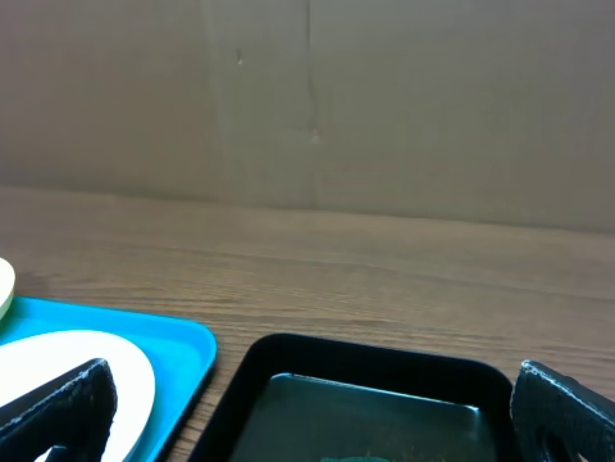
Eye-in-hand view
Measured from the camera, the surface at (605, 73) sits behind the surface at (575, 442) by 40.1cm.
Relative to the camera, the surface at (610, 253) sits at a depth of 50.6cm.
Of the surface at (13, 245) and the surface at (118, 429), the more remote from the camera is the surface at (13, 245).
By my estimate, the surface at (164, 281) is 48.2cm from the camera.
The distance separating the surface at (118, 429) and the surface at (605, 73) is roughly 60.6cm.
